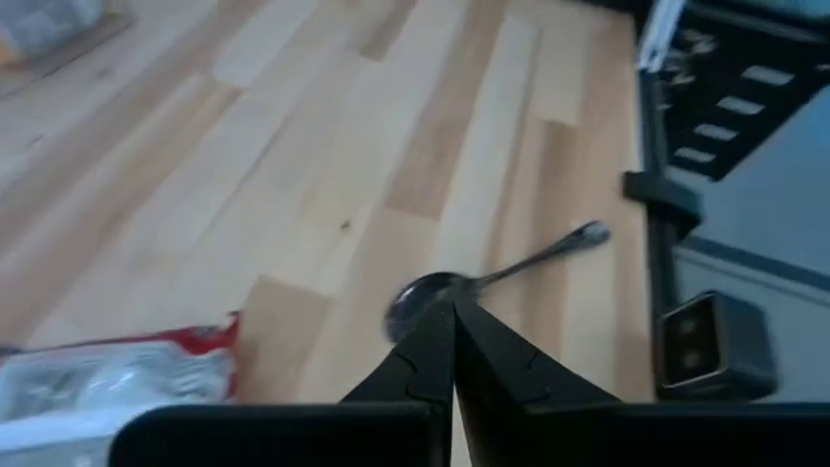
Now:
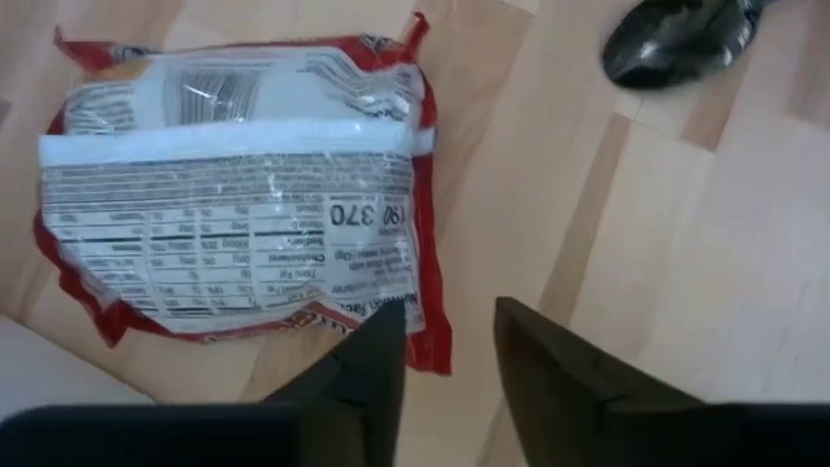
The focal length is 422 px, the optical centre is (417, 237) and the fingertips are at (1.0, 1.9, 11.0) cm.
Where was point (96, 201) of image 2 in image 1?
out of view
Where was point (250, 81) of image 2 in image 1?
[86, 375]
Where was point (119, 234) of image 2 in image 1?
out of view
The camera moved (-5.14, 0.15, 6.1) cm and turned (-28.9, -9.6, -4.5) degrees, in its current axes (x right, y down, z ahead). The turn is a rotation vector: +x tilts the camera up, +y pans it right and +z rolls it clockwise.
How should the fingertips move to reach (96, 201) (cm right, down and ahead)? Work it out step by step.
Same point in image 1: out of view, so can't triangulate
Depth ≈ 11.9 cm
Right of the camera = (x − centre x) × depth ÷ focal length = (96 − 417) × 11.9 ÷ 422 = -9.1 cm
Down from the camera = (y − centre y) × depth ÷ focal length = (201 − 237) × 11.9 ÷ 422 = -1.0 cm
Offset = (right, down, depth) − fingertips = (-9.1, -1.0, 11.9) − (1.0, 1.9, 11.0) = (-10.1, -2.9, 0.9) cm
Between the fingers? no
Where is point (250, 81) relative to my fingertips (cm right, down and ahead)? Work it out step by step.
Same point in image 1: (86, 375)
Lens distortion: too large to triangulate
Depth ≈ 12.2 cm
Right of the camera = (x − centre x) × depth ÷ focal length = (250 − 417) × 12.2 ÷ 422 = -4.8 cm
Down from the camera = (y − centre y) × depth ÷ focal length = (81 − 237) × 12.2 ÷ 422 = -4.5 cm
Offset = (right, down, depth) − fingertips = (-4.8, -4.5, 12.2) − (1.0, 1.9, 11.0) = (-5.8, -6.4, 1.2) cm
Between the fingers? no
